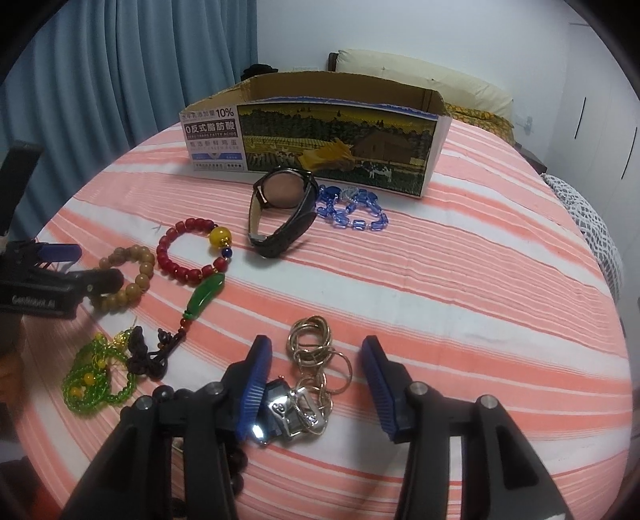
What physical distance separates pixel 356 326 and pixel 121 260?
0.188 meters

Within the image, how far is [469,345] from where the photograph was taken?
0.114 metres

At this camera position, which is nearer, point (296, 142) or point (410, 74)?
point (296, 142)

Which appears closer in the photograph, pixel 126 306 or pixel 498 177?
pixel 126 306

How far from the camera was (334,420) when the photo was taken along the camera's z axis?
95 mm

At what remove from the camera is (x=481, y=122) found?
1.257 m

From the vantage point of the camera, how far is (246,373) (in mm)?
83

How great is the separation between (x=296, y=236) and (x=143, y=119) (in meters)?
1.479

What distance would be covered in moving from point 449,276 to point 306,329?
99 millimetres

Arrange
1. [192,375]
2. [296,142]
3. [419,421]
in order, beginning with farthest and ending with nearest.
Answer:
[296,142]
[192,375]
[419,421]

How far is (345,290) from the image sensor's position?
0.459ft

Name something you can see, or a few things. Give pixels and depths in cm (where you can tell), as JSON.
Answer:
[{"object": "tan bracelet", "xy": [132, 276]}, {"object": "watch", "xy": [280, 212], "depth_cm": 18.7}, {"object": "red bracelet", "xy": [192, 252]}, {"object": "jade pendant", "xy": [206, 296], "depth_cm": 13.3}, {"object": "green bracelet", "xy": [96, 376]}, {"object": "box", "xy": [320, 136], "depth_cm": 18.5}]

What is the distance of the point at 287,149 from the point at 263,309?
5.99 inches

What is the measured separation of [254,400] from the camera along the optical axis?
7.9 centimetres

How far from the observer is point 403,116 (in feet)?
0.496

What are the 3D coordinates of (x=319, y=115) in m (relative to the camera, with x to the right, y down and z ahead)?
(0.005, -0.131, 0.170)

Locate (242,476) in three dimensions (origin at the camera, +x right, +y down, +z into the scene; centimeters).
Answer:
(-3.0, 8.6, 7.7)

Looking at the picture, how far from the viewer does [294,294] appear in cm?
13.8
